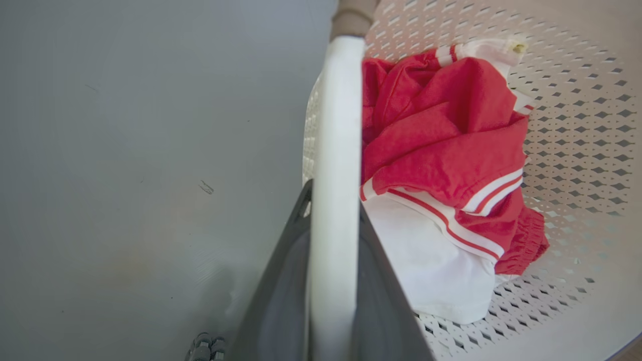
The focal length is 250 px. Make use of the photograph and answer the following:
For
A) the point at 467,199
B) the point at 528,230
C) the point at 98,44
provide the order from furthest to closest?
1. the point at 98,44
2. the point at 528,230
3. the point at 467,199

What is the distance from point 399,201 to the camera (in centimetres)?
15.6

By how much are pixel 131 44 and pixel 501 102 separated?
410 millimetres

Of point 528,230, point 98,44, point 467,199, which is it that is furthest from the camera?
point 98,44

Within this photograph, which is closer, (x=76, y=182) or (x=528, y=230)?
(x=528, y=230)

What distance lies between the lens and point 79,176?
30.1 centimetres

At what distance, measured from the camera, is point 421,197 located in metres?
0.15

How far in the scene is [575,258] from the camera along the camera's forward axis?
19.8 cm

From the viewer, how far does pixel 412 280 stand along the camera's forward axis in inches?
6.41

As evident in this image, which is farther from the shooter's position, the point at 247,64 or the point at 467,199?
the point at 247,64

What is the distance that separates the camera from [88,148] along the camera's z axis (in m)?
0.30

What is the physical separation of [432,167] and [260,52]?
29.5 centimetres

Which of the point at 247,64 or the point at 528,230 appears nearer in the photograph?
the point at 528,230

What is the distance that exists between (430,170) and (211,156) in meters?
0.30

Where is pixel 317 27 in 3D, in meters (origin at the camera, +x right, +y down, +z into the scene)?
(-0.003, -0.202, 0.337)

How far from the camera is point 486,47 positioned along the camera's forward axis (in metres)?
0.16

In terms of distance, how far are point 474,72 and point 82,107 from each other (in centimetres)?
42.0

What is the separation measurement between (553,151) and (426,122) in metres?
0.16

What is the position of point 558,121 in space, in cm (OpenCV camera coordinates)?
(20.8, -4.4, 20.3)

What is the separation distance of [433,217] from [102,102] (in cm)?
39.7

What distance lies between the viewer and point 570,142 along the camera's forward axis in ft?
0.65

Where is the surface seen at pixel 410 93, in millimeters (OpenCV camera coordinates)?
(58, -51, 157)

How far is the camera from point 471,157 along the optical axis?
0.14 metres
